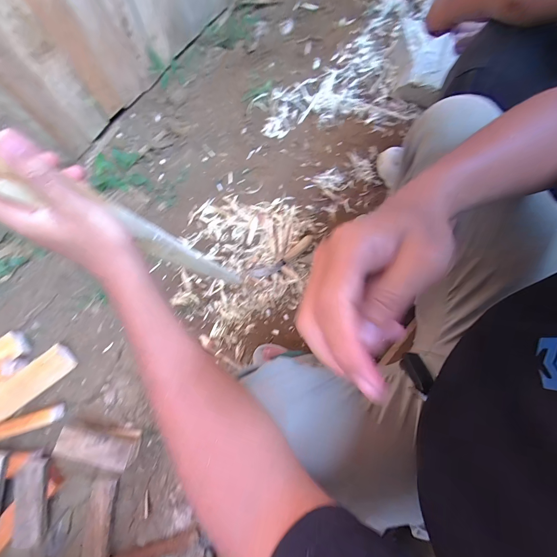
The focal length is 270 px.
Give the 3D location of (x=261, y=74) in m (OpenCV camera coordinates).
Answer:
(-0.067, -0.765, 1.036)

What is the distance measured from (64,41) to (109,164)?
11.42 inches

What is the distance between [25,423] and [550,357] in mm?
977

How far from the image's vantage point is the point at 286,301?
75.1 cm

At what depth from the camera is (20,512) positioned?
0.593 metres

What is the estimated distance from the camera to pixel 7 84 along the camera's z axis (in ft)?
2.006

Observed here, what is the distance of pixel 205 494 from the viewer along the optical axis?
214 millimetres

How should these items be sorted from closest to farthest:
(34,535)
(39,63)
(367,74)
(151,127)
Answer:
(34,535)
(39,63)
(367,74)
(151,127)

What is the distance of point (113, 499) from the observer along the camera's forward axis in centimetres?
65.2

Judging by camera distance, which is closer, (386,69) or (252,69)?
(386,69)

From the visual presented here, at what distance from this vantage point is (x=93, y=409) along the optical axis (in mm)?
713

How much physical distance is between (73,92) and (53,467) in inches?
38.65

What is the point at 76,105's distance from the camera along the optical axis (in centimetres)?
78.7

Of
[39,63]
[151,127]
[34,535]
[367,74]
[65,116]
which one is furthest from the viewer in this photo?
[151,127]

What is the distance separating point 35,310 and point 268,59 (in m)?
1.136

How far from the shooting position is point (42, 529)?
61.0 cm

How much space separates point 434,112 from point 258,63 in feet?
2.909

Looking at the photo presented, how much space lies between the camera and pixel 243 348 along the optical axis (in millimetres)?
749

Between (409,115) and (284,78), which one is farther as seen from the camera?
(284,78)

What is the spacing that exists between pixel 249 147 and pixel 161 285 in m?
0.530

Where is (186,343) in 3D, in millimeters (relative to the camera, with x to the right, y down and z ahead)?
(-88, 61, 259)

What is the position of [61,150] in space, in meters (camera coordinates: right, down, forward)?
(-0.610, -0.358, 0.760)

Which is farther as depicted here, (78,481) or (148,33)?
(148,33)
